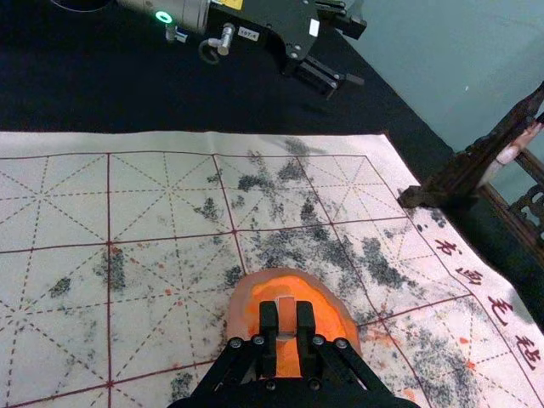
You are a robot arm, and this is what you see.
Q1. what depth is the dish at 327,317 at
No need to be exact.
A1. approximately 24 centimetres

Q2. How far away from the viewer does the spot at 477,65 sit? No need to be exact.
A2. approximately 45 centimetres

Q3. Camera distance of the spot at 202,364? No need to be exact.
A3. approximately 21 centimetres

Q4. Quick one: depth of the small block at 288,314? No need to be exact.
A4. approximately 15 centimetres

